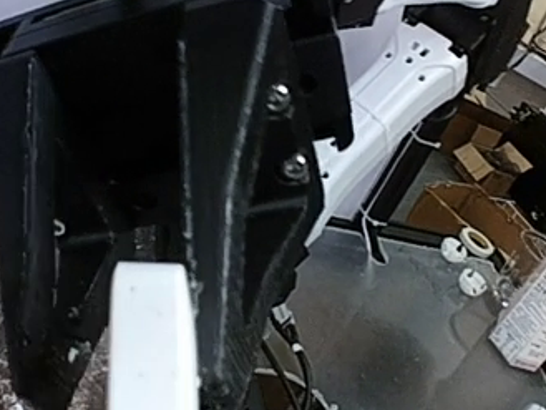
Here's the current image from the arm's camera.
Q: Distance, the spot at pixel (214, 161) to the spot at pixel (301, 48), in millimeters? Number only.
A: 67
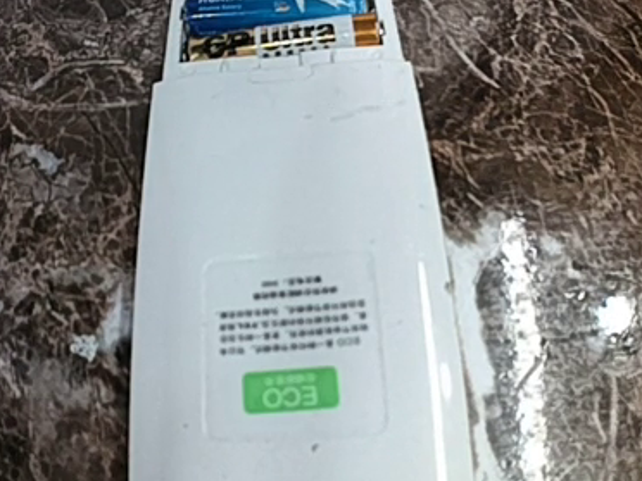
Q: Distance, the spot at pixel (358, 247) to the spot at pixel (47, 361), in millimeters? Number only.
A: 67
